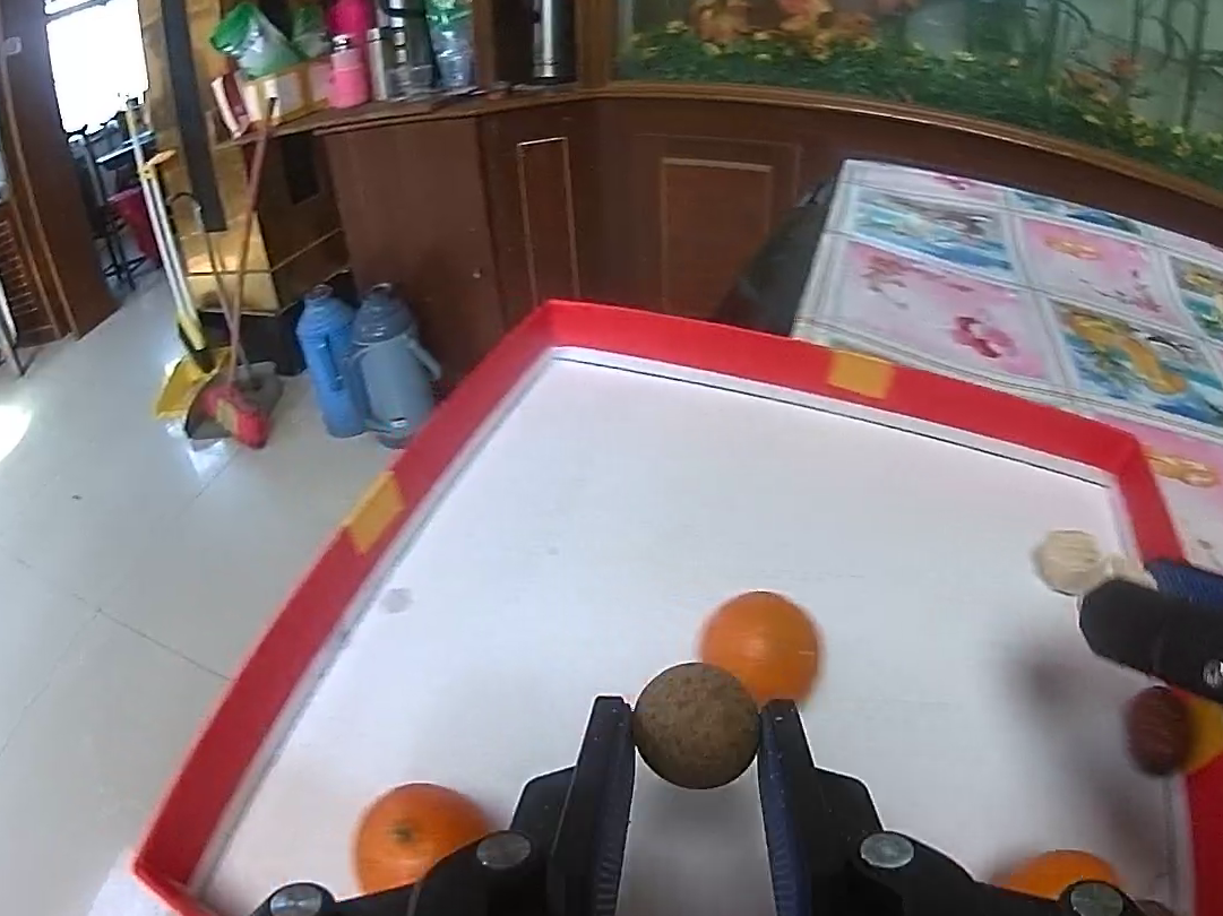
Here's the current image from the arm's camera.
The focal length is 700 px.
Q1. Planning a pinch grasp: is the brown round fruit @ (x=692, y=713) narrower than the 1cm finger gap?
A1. No

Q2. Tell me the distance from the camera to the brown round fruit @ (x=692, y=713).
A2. 11.4cm

